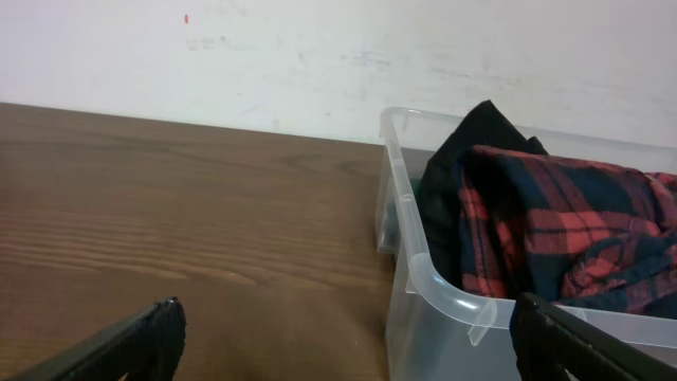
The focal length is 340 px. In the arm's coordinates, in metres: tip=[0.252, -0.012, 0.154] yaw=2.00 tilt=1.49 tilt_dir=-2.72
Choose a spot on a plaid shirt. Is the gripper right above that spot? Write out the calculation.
Plaid shirt: pixel (567, 229)
Spot straight below the gripper: below the image
Error right in the image ≈ 0.140 m
Error up in the image ≈ 0.099 m
Image right, in the arm's axes = (cos(yaw), sin(yaw)) = (cos(2.00), sin(2.00)) = (-0.416, 0.909)
Image up, in the arm's axes = (-sin(yaw), cos(yaw)) = (-0.909, -0.416)
Move = error right × image right + error up × image up = 0.140 × (-0.416, 0.909) + 0.099 × (-0.909, -0.416) = (-0.148, 0.086) m
New position = tip + move = (0.252, -0.012) + (-0.148, 0.086) = (0.104, 0.074) m
Length of the move = √((-0.148)² + 0.086²) = 0.171 m
Lined up (within 0.02 m)? 0.171 ≥ 0.02, so no
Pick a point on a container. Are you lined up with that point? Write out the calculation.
Container: pixel (447, 333)
Spot straight below the gripper: below the image
Error right in the image ≈ 0.066 m
Error up in the image ≈ 0.049 m
Image right, in the arm's axes = (cos(yaw), sin(yaw)) = (cos(2.00), sin(2.00)) = (-0.416, 0.909)
Image up, in the arm's axes = (-sin(yaw), cos(yaw)) = (-0.909, -0.416)
Move = error right × image right + error up × image up = 0.066 × (-0.416, 0.909) + 0.049 × (-0.909, -0.416) = (-0.072, 0.040) m
New position = tip + move = (0.252, -0.012) + (-0.072, 0.040) = (0.180, 0.028) m
Length of the move = √((-0.072)² + 0.040²) = 0.082 m
Lined up (within 0.02 m)? 0.082 ≥ 0.02, so no
